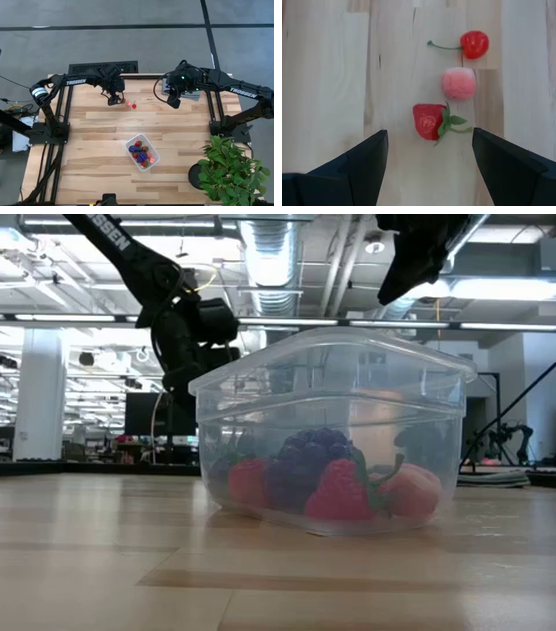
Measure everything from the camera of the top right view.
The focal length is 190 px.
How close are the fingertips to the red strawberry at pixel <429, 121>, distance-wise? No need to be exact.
4 centimetres away.
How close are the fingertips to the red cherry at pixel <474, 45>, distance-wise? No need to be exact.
10 centimetres away.
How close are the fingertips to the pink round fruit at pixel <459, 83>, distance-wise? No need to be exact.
6 centimetres away.
